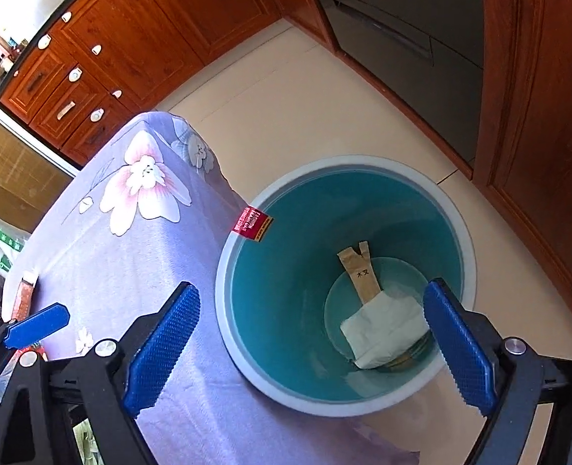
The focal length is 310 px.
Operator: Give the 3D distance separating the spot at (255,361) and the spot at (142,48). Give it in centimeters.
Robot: 128.9 centimeters
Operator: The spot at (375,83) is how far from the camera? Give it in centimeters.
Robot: 73.0 centimeters
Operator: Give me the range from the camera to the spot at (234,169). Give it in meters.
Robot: 0.986 meters
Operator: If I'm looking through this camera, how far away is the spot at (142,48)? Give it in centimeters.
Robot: 101.6 centimeters
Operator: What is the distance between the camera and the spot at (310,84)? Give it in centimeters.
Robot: 98.0 centimeters
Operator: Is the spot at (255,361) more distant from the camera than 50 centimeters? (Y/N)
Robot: N
